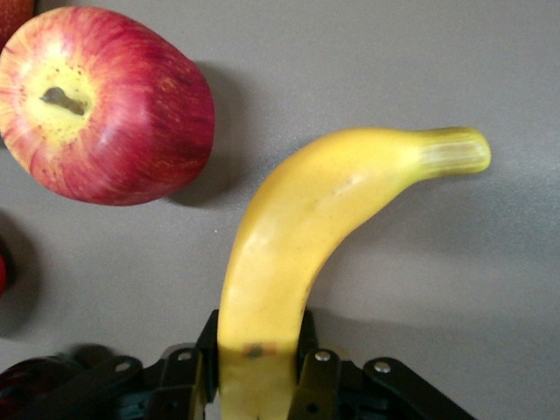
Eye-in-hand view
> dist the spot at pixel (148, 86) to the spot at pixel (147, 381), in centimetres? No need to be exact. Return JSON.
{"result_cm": 10}
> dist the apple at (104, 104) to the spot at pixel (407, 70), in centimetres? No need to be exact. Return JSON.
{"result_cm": 12}
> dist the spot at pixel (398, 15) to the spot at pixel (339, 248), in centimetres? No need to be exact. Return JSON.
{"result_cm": 10}
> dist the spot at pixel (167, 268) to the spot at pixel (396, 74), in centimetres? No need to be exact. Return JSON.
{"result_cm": 14}
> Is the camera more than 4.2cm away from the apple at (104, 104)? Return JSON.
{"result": true}
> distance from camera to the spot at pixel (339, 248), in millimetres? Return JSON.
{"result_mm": 153}
